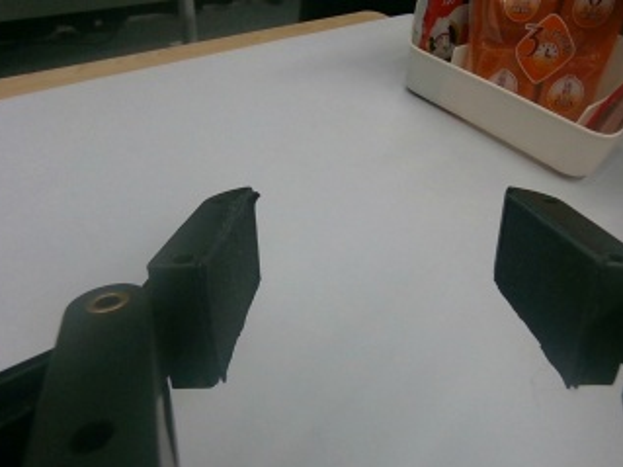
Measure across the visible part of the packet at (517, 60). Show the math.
Actual size: about 13.1 cm
Edges: (469, 60), (606, 60)
Apparent size = 606 - 469 = 137 px
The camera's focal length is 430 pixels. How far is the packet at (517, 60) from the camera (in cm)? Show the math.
Distance = focal length * actual size / apparent size = 430 * 13.1 / 137 = 41.1 cm
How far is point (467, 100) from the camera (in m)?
0.413
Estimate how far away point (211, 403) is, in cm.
19.9
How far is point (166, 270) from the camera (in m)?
0.072
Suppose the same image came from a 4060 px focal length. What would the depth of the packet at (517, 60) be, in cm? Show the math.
Distance = focal length * actual size / apparent size = 4060 * 13.1 / 137 = 388.2 cm
